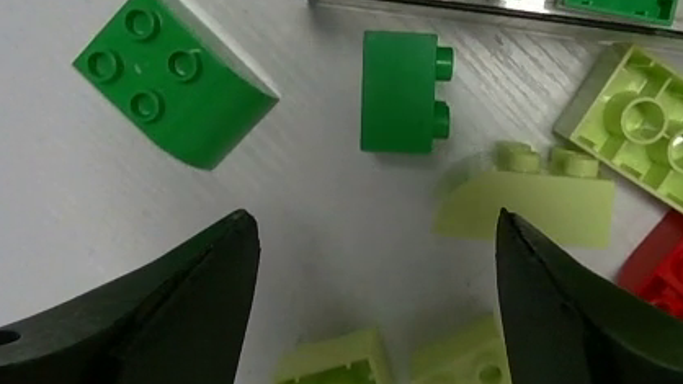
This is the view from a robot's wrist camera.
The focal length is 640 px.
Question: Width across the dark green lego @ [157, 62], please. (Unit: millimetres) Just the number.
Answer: 33

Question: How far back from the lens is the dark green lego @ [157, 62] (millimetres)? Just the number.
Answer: 180

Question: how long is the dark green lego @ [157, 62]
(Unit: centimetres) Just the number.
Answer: 5.0

